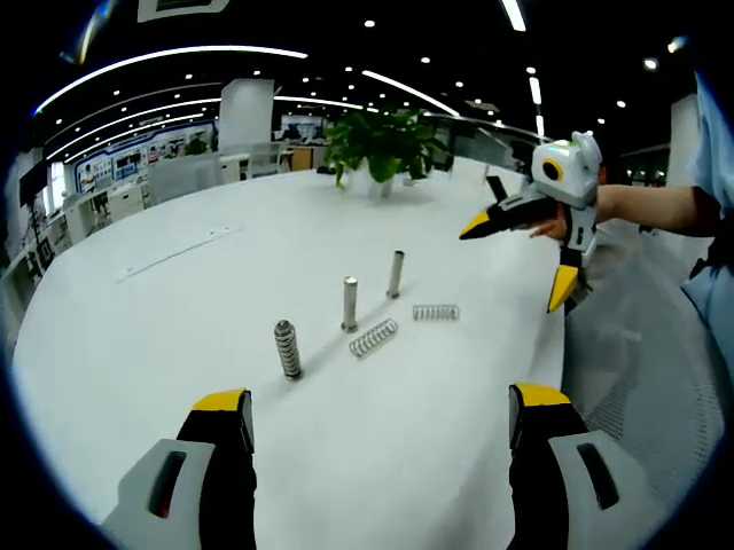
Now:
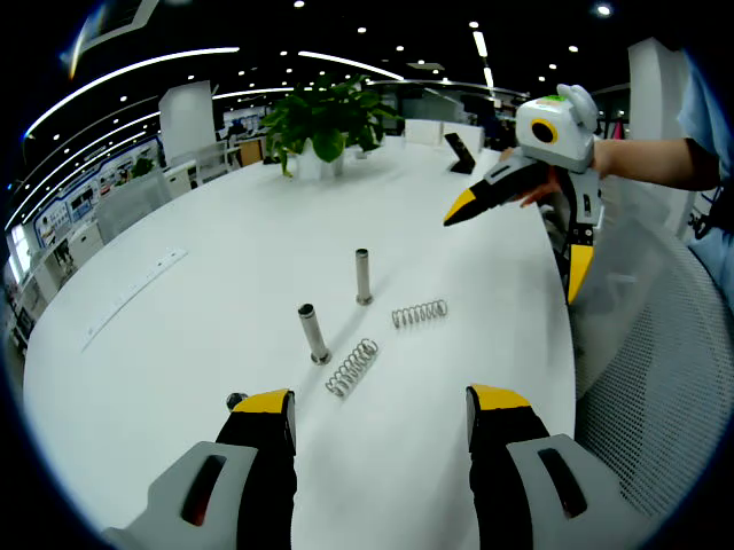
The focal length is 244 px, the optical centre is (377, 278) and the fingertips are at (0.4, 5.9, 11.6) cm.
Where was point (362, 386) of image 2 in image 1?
[378, 354]
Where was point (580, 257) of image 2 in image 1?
[565, 274]
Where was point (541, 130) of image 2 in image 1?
[550, 168]
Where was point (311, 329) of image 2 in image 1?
[349, 299]
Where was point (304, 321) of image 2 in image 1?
[346, 289]
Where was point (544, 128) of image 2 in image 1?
[552, 167]
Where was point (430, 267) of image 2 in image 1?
[451, 281]
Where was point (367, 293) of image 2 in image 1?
[396, 290]
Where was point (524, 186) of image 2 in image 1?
[533, 217]
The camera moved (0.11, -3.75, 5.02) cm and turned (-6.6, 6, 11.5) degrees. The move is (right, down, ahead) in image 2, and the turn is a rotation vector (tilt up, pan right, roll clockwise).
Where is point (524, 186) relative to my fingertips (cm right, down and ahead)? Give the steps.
In image 1: (533, 217)
Lens distortion: too large to triangulate
Estimated depth ≈ 21.7 cm
Right of the camera ≈ 16.1 cm
Down from the camera ≈ -10.1 cm
Offset = (right, down, depth) - fingertips = (16.1, -10.1, 21.7) - (0.4, 5.9, 11.6) = (15.7, -16.0, 10.1) cm
Between the fingers? no
